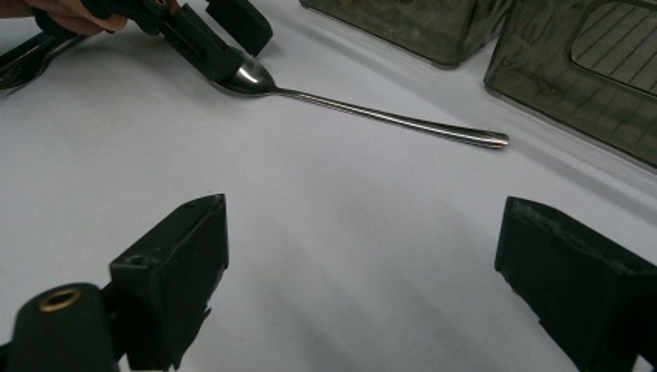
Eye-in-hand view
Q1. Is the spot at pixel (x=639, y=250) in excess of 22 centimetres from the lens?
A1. No

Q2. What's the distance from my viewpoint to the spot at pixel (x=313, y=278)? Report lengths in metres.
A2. The depth is 0.131 metres.

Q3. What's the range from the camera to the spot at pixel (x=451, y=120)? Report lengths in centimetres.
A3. Somewhere near 18.0 centimetres.

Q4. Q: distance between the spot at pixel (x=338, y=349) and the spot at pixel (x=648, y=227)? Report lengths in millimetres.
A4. 135 millimetres

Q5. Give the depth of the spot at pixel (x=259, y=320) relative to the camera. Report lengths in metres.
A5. Somewhere near 0.122 metres.

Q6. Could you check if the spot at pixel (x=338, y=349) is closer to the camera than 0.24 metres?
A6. Yes

